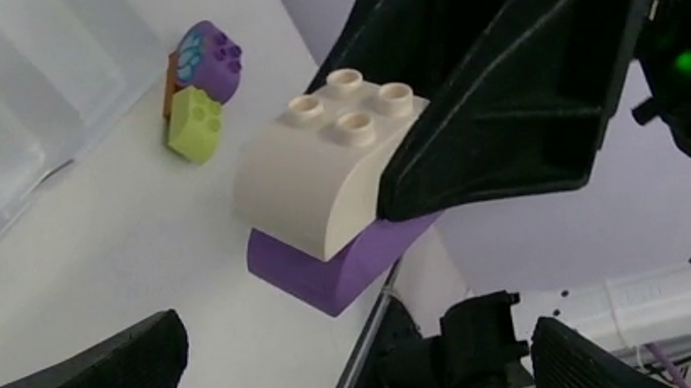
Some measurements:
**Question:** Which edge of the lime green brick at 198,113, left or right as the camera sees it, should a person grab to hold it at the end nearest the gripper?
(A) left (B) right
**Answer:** B

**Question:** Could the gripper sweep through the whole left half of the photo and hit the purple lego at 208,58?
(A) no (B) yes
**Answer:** B

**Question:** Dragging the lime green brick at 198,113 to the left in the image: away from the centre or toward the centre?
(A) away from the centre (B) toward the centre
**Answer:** A

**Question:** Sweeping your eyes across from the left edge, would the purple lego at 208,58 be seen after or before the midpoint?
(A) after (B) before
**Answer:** B

